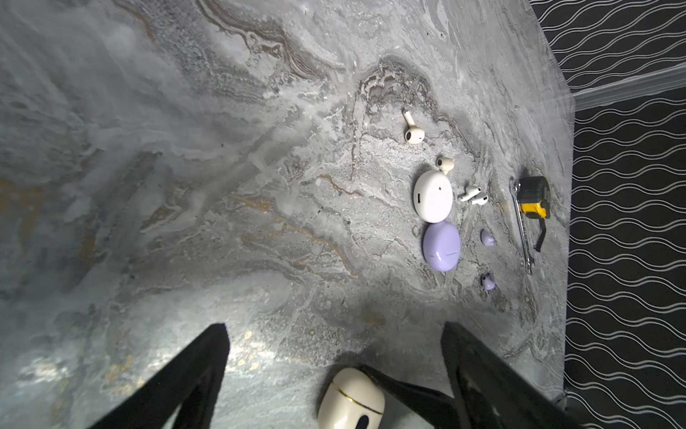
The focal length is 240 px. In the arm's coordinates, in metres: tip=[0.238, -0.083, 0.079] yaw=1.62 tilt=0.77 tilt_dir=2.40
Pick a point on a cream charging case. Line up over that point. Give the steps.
Cream charging case: pixel (432, 194)
Where the gripper would land: (269, 290)
Offset right in the image ≈ 0.151 m
Offset up in the image ≈ 0.064 m
Image right, in the arm's axes = (cos(yaw), sin(yaw)) = (cos(1.62), sin(1.62)) = (-0.049, 0.999)
Image up, in the arm's axes = (-sin(yaw), cos(yaw)) = (-0.999, -0.049)
Move = offset right * image right + offset up * image up = 0.151 * (-0.049, 0.999) + 0.064 * (-0.999, -0.049) = (-0.071, 0.148) m
New position = tip + move = (0.238, -0.083) + (-0.071, 0.148) = (0.167, 0.065) m
Length of the move = sqrt((-0.071)^2 + 0.148^2) = 0.164 m
Already lined up (within 0.02 m)? 0.164 >= 0.02, so no
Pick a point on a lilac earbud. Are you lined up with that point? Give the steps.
Lilac earbud: pixel (489, 285)
Where the gripper would land: (269, 290)
Offset right in the image ≈ 0.300 m
Offset up in the image ≈ -0.044 m (as if seen from straight overhead; perspective puts the point's pixel above the landing spot)
Image right, in the arm's axes = (cos(yaw), sin(yaw)) = (cos(1.62), sin(1.62)) = (-0.049, 0.999)
Image up, in the arm's axes = (-sin(yaw), cos(yaw)) = (-0.999, -0.049)
Move = offset right * image right + offset up * image up = 0.300 * (-0.049, 0.999) + (-0.044) * (-0.999, -0.049) = (0.029, 0.302) m
New position = tip + move = (0.238, -0.083) + (0.029, 0.302) = (0.267, 0.219) m
Length of the move = sqrt(0.029^2 + 0.302^2) = 0.303 m
Lined up (within 0.02 m)? 0.303 >= 0.02, so no
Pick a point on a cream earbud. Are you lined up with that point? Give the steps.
Cream earbud: pixel (415, 133)
Where the gripper would land: (269, 290)
Offset right in the image ≈ 0.135 m
Offset up in the image ≈ 0.118 m
Image right, in the arm's axes = (cos(yaw), sin(yaw)) = (cos(1.62), sin(1.62)) = (-0.049, 0.999)
Image up, in the arm's axes = (-sin(yaw), cos(yaw)) = (-0.999, -0.049)
Move = offset right * image right + offset up * image up = 0.135 * (-0.049, 0.999) + 0.118 * (-0.999, -0.049) = (-0.124, 0.129) m
New position = tip + move = (0.238, -0.083) + (-0.124, 0.129) = (0.114, 0.046) m
Length of the move = sqrt((-0.124)^2 + 0.129^2) = 0.179 m
Lined up (within 0.02 m)? 0.179 >= 0.02, so no
